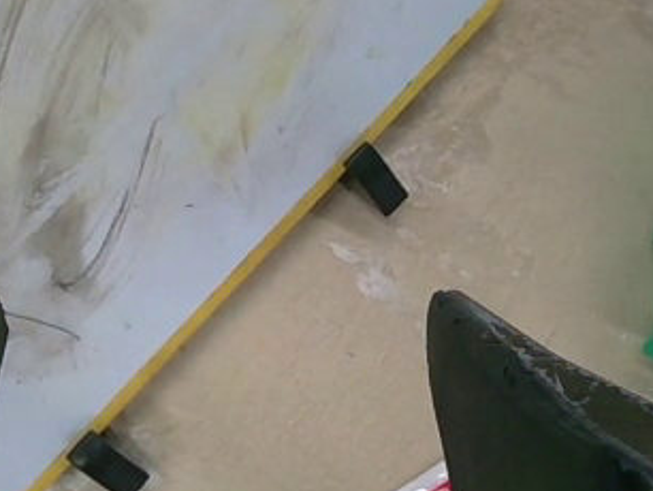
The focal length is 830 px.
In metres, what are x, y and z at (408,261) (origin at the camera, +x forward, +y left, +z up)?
(0.351, -0.033, -0.006)

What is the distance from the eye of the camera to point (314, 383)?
0.34 meters

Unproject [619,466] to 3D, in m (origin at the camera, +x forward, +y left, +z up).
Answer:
(0.078, -0.026, -0.020)

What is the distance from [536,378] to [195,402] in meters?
0.25

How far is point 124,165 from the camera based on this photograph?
0.930ft

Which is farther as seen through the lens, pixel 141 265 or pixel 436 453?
pixel 436 453

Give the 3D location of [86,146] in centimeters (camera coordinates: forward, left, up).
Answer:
(27.5, 8.2, 3.4)

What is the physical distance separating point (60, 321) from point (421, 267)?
0.15 m

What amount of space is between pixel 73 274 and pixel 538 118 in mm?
207

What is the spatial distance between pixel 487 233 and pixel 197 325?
0.419 feet

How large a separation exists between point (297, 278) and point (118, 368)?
83 millimetres

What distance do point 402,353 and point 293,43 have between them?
132 millimetres

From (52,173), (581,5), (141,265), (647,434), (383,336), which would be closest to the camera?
(647,434)

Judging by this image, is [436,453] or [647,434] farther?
[436,453]

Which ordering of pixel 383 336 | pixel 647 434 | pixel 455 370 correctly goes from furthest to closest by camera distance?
pixel 383 336, pixel 455 370, pixel 647 434

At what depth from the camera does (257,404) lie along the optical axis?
0.34m

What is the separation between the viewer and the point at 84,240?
284 millimetres

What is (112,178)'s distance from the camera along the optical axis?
283 mm

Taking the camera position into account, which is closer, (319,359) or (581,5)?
(319,359)

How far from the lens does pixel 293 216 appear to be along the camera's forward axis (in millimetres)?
323

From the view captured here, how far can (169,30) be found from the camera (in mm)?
278

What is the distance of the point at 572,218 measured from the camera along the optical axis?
0.36m

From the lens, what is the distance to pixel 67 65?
264 mm
